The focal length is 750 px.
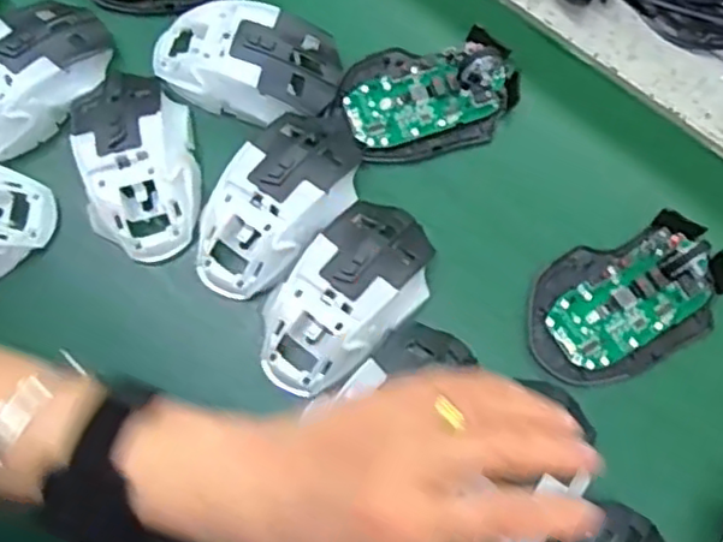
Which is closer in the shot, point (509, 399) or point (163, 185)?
point (509, 399)

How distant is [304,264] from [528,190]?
0.503 ft

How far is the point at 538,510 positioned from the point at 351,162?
0.234 meters

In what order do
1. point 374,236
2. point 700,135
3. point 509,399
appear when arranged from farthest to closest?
point 700,135
point 374,236
point 509,399

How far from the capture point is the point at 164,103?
0.440m

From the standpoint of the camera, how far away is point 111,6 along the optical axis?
0.480m

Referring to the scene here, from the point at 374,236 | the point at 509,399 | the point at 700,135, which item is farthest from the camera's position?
the point at 700,135

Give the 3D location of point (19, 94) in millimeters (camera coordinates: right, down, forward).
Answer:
(-201, -104, 441)

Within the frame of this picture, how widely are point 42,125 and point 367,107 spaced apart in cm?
19.7

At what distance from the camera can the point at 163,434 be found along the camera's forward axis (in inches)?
11.85

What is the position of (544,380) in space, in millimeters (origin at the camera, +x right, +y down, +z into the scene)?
(98, 59, 401)

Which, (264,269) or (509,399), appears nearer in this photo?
(509,399)

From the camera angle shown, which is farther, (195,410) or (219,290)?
(219,290)

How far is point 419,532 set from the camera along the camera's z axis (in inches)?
10.64

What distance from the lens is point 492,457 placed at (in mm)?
273

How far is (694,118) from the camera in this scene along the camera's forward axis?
0.452 meters

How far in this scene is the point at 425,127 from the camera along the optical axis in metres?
0.448

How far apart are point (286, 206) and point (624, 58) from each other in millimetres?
235

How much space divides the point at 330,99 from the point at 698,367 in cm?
28.3

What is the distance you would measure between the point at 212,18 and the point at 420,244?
7.29 inches

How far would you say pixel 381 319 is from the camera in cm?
40.0

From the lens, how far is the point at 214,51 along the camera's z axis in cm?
44.1

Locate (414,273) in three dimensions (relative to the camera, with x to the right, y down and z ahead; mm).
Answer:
(29, 1, 414)
